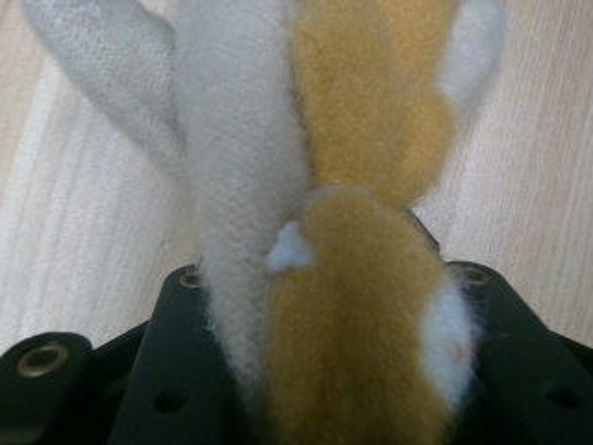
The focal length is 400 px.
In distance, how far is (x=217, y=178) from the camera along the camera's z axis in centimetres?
7.7

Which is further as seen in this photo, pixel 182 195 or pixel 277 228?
pixel 182 195

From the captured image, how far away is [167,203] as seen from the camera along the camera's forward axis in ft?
0.380

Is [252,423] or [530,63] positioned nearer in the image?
[252,423]

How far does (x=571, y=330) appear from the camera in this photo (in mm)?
117

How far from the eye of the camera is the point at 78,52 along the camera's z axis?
0.088 meters

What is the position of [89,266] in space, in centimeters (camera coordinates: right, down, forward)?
(-5.9, 1.2, 11.3)

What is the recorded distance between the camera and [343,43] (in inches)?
3.30

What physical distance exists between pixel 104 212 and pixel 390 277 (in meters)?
0.087

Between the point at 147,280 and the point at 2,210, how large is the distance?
0.047 metres

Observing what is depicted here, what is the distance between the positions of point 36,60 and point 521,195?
15.1 centimetres

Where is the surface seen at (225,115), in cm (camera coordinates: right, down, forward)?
(-1.4, -2.1, 7.9)

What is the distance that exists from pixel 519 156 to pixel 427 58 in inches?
1.77

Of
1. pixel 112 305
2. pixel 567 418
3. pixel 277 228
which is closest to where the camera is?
pixel 567 418

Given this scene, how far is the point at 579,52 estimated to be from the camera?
12.6 cm

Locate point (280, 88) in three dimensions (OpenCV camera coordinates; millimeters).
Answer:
(-3, -27, 81)

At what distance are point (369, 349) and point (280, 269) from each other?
19 mm

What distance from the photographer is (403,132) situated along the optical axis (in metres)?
0.091

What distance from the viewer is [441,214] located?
119 millimetres

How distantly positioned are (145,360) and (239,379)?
0.59 inches

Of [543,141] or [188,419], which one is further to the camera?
[543,141]

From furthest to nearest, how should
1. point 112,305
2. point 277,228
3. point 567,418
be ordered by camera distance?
point 112,305 > point 277,228 > point 567,418

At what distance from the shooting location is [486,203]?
0.392ft
